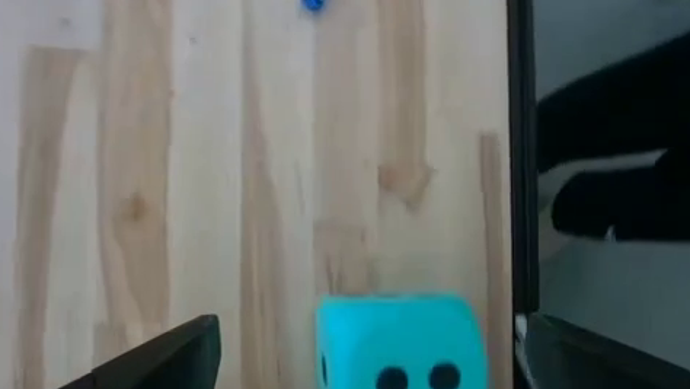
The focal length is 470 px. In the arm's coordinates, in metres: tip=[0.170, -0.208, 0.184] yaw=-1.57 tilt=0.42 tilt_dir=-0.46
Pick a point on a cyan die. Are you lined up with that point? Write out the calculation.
Cyan die: pixel (402, 359)
Spot straight below the gripper: (291, 286)
Offset right in the picture: about 0.045 m
Offset up in the picture: about -0.031 m
Picture right, in the arm's axes = (cos(yaw), sin(yaw)) = (cos(-1.57), sin(-1.57)) = (0.001, -1.000)
Picture up, in the arm's axes = (-sin(yaw), cos(yaw)) = (1.000, 0.001)
Move = offset right * picture right + offset up * picture up = 0.045 * (0.001, -1.000) + (-0.031) * (1.000, 0.001) = (-0.031, -0.045) m
Target = tip + move = (0.170, -0.208) + (-0.031, -0.045) = (0.139, -0.253) m
Distance to move = sqrt((-0.031)^2 + (-0.045)^2) = 0.055 m
Lined up (within 0.02 m)? 0.055 >= 0.02, so no
